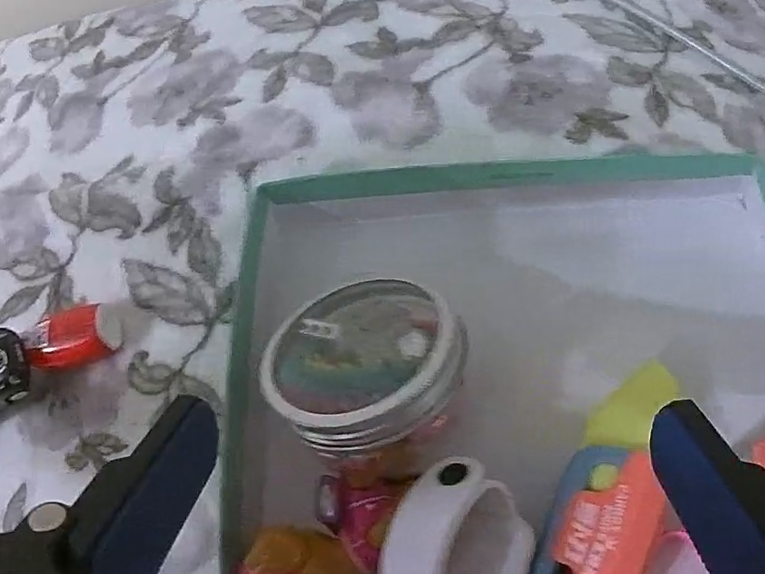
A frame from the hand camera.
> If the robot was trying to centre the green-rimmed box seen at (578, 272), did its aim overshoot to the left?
Yes
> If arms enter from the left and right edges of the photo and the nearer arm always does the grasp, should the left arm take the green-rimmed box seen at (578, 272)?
No
